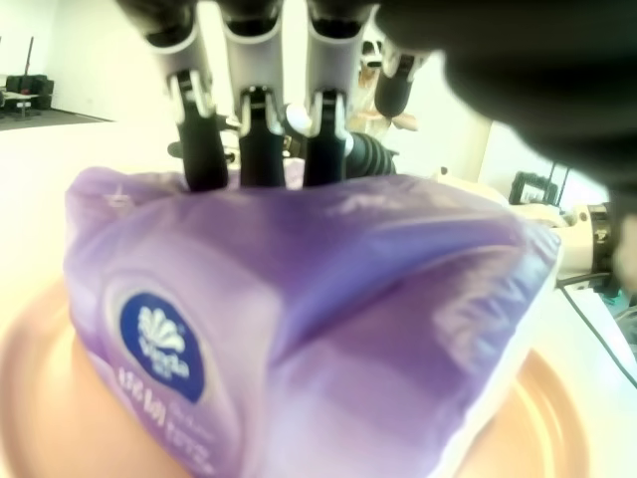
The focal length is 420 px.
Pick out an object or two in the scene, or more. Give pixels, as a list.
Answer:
- tissue pack (299, 320)

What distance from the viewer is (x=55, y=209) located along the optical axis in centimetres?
23.8

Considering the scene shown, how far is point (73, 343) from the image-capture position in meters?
0.132

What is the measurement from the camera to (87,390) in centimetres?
11.4

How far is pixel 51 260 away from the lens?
0.590 feet
